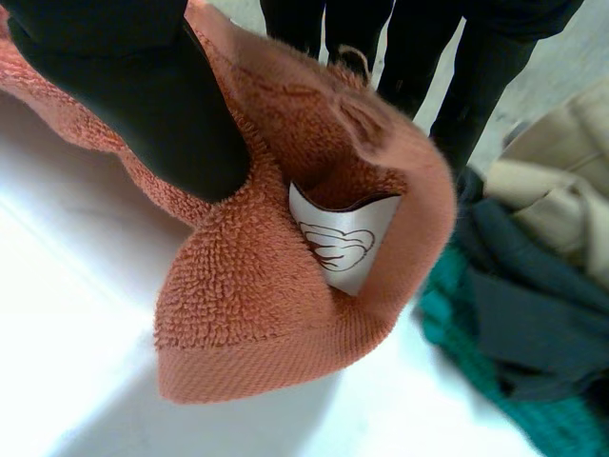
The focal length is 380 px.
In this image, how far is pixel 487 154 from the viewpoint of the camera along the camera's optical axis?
57.6 cm

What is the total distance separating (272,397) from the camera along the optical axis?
0.180 meters

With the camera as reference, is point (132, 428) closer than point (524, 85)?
Yes

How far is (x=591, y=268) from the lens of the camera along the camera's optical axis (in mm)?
193

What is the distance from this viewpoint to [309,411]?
0.182 metres

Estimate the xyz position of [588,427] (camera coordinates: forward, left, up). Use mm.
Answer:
(215, -166, -116)

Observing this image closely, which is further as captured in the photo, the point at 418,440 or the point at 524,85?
the point at 524,85

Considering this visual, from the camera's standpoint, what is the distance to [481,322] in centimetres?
21.5

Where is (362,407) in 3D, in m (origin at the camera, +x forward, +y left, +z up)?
(0.197, -0.032, -0.096)

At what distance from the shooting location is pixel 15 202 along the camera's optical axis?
0.634ft

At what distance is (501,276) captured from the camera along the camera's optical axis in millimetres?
220

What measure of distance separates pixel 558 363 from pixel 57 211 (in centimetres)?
27.8

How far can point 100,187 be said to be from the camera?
225 mm

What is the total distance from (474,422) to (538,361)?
5.7 cm

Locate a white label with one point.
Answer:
(343, 247)

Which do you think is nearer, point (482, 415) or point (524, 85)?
point (482, 415)

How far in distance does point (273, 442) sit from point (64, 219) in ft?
0.510

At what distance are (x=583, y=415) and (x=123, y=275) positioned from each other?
0.269 meters

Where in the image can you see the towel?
(276, 314)
